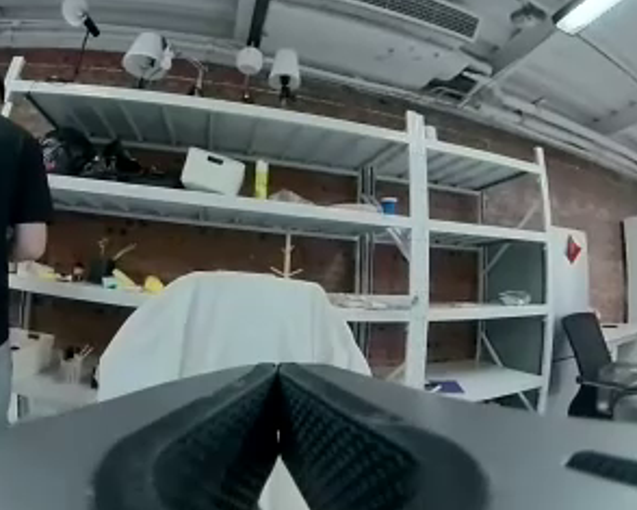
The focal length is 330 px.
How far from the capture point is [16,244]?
638mm

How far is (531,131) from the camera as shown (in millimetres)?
2483

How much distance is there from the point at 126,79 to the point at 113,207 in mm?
889

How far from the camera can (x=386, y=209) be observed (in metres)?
1.516

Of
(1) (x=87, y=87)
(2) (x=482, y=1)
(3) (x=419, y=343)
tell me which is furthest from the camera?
(2) (x=482, y=1)

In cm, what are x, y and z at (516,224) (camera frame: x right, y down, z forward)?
(167.0, -21.6, 259.2)

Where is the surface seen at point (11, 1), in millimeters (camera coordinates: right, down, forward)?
(-2137, -1748, 1272)

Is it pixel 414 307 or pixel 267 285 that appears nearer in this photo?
pixel 267 285

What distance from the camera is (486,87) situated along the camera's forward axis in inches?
80.67

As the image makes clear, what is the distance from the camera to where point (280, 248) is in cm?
193.9

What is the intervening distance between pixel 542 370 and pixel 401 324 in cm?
90.4

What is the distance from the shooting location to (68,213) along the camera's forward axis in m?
1.523

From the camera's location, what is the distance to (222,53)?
69.34 inches

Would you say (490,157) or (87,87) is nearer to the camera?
(87,87)

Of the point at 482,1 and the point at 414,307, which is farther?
the point at 482,1

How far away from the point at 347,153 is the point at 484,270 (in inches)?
53.30

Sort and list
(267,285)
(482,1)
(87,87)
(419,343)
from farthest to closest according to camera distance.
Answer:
(482,1) > (419,343) > (87,87) > (267,285)

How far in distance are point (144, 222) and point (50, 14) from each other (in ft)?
5.975

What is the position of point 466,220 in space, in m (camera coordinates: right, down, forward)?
(1.117, -0.239, 2.388)

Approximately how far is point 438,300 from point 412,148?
1180 millimetres

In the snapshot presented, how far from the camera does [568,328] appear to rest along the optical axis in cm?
165.3

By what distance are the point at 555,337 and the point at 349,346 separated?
74.73 inches

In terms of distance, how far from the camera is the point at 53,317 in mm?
1492
